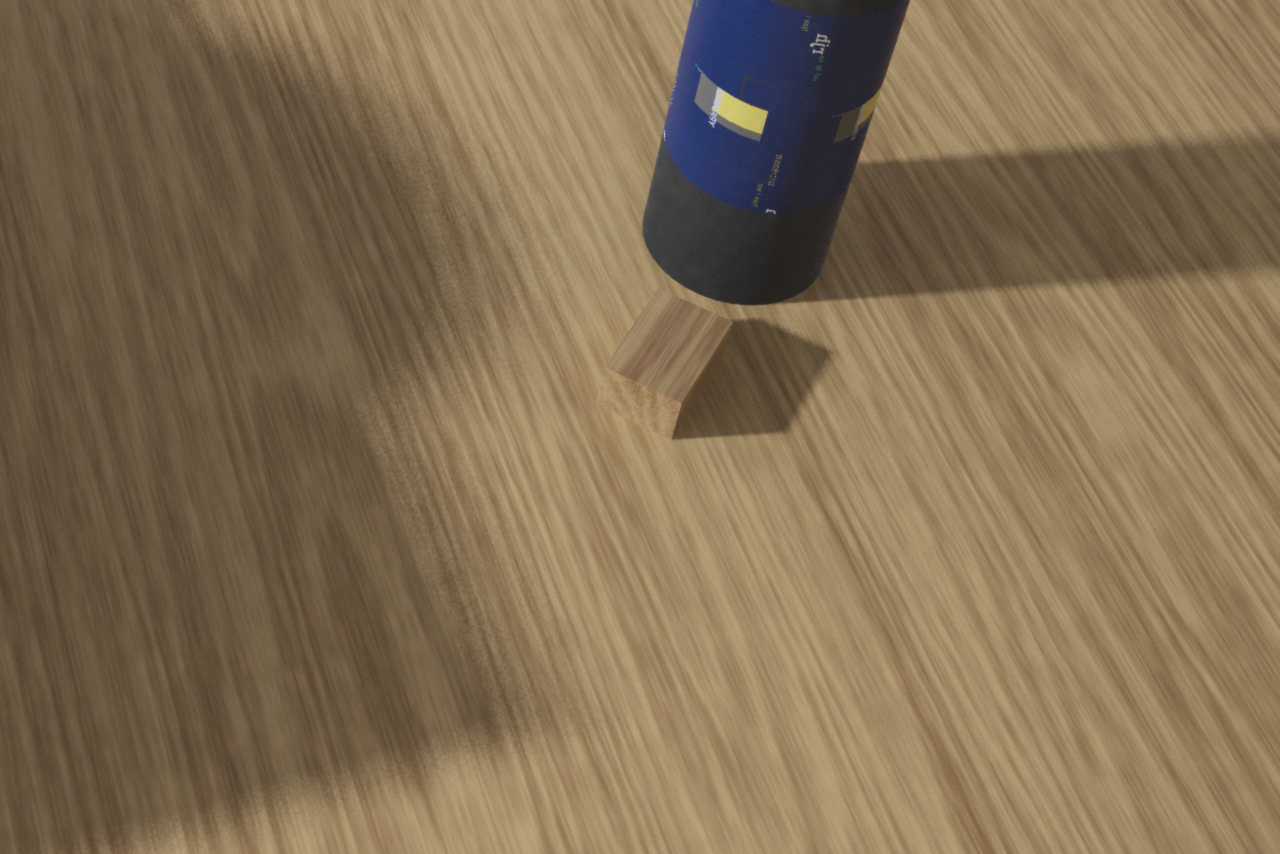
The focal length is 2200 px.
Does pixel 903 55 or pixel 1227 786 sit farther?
pixel 903 55

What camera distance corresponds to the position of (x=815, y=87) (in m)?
0.62

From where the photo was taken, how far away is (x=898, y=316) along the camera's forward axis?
694mm

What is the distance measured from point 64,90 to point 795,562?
280 mm

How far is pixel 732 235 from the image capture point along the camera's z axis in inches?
26.12

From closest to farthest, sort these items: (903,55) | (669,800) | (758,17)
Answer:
(669,800), (758,17), (903,55)

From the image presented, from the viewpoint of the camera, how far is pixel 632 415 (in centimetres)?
64.4

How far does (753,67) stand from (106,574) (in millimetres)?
226

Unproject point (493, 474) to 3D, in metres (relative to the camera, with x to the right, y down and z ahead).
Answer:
(-0.042, 0.014, 0.624)

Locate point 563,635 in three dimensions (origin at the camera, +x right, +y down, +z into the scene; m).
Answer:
(-0.021, 0.056, 0.592)

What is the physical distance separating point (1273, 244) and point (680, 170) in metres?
0.22

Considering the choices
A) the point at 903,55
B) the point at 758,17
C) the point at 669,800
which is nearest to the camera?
the point at 669,800

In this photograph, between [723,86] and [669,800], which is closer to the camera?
[669,800]

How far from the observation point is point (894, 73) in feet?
2.54

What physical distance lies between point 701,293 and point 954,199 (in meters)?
0.10

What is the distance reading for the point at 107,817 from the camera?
0.53 m

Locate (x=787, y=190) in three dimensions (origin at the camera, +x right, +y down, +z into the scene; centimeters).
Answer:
(4.4, -7.0, 64.9)

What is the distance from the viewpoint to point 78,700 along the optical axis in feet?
1.82

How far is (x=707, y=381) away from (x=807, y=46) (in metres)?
0.11

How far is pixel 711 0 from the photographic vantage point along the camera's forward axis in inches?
24.30

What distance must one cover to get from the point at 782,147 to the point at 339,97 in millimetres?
163

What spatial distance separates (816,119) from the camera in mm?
629

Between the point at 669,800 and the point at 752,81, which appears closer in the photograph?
the point at 669,800
